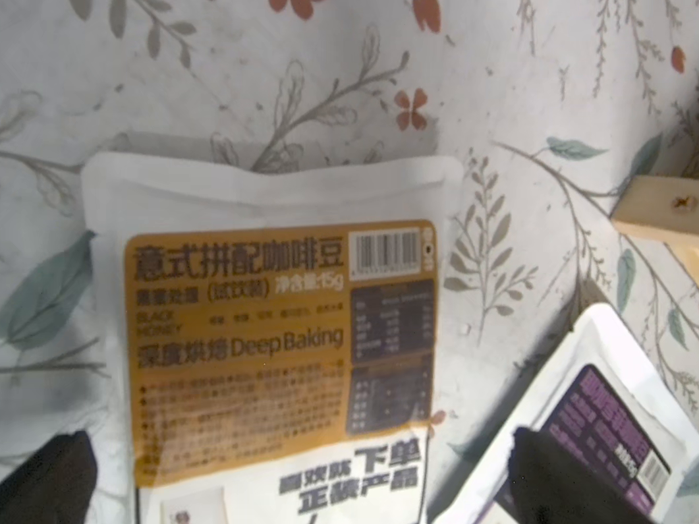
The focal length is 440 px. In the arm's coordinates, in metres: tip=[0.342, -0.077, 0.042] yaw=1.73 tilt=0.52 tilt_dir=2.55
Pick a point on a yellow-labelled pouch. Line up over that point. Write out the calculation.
Yellow-labelled pouch: at (280, 330)
Spot straight below the gripper: (274, 418)
Offset right in the image ≈ 0.001 m
Offset up in the image ≈ 0.021 m
Image right, in the arm's axes = (cos(yaw), sin(yaw)) = (cos(1.73), sin(1.73)) = (-0.159, 0.987)
Image up, in the arm's axes = (-sin(yaw), cos(yaw)) = (-0.987, -0.159)
Move = offset right × image right + offset up × image up = 0.001 × (-0.159, 0.987) + 0.021 × (-0.987, -0.159) = (-0.021, -0.002) m
Target = tip + move = (0.342, -0.077) + (-0.021, -0.002) = (0.321, -0.079) m
Length of the move = √((-0.021)² + (-0.002)²) = 0.021 m
Lined up before the move (within 0.02 m)? 0.021 ≥ 0.02, so no
